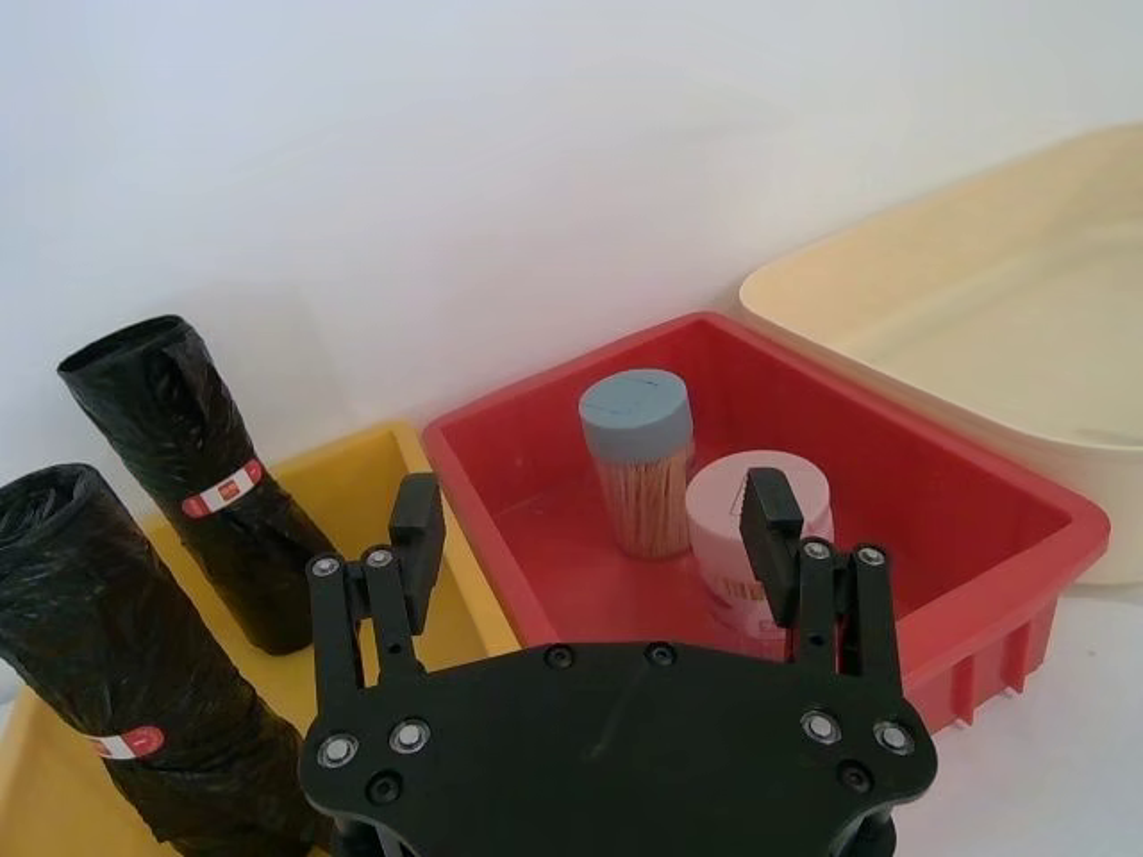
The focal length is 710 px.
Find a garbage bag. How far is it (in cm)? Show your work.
Position in the image: (149, 384)
Opposite edges: (166, 515), (254, 452)
Span in pixels = √((254 - 166)² + (515 - 452)²) = 108 px
Real span ≈ 4.7 cm
Distance = focal length × real span / span in pixels = 710 × 4.7 / 108 = 30.9 cm
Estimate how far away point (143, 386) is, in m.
0.28
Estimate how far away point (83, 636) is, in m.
0.19
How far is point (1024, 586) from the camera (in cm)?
23.4
